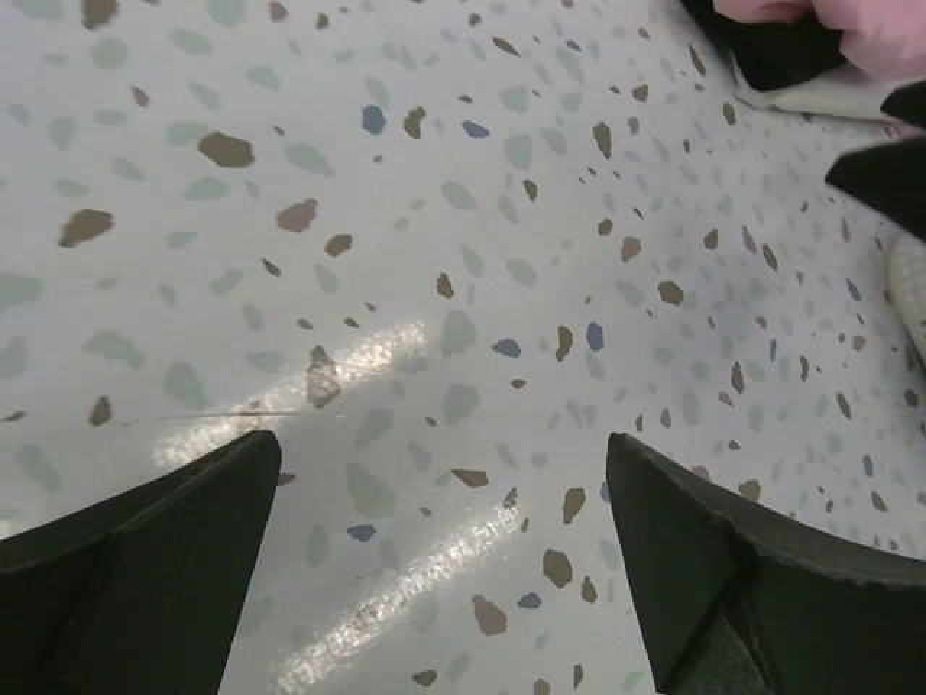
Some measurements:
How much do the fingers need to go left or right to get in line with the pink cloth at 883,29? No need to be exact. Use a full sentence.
The horizontal offset in the image from the tool tip to the pink cloth at 883,29 is 29 cm to the right.
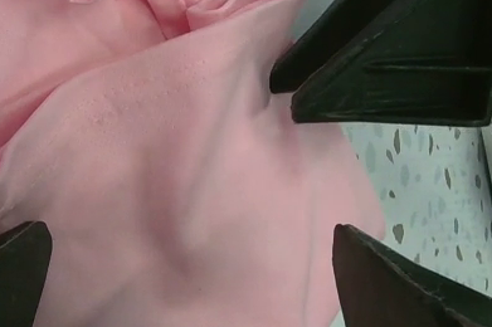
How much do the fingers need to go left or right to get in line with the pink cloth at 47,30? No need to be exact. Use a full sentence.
The horizontal offset in the image from the tool tip to the pink cloth at 47,30 is 5 cm to the left.
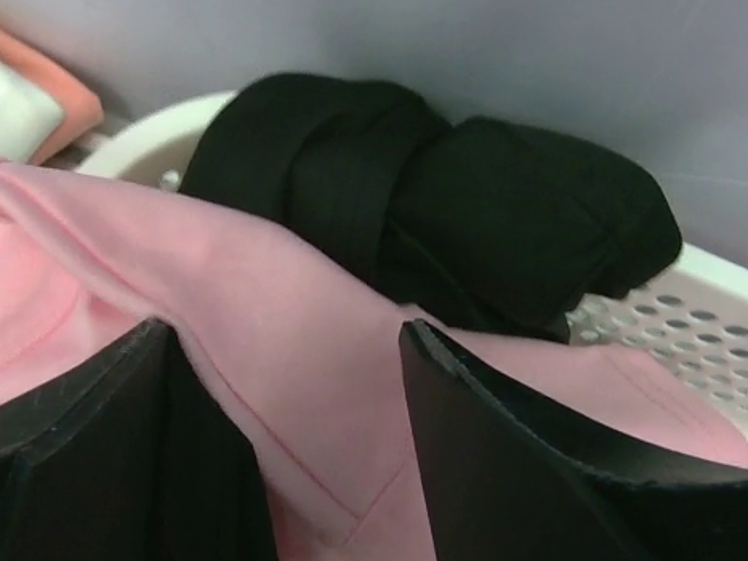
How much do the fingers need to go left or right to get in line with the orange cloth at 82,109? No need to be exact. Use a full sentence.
The horizontal offset in the image from the tool tip to the orange cloth at 82,109 is 9 cm to the left.
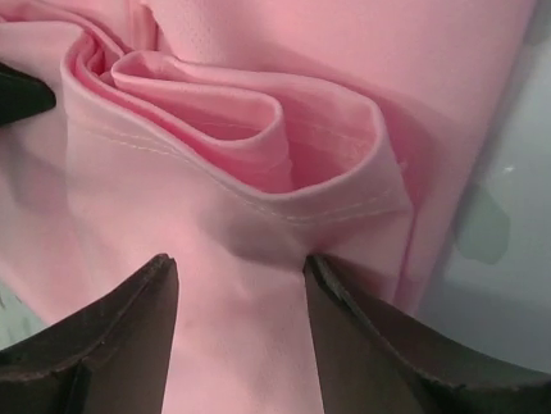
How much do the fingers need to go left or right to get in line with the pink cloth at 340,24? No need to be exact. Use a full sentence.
The horizontal offset in the image from the tool tip to the pink cloth at 340,24 is 2 cm to the right.
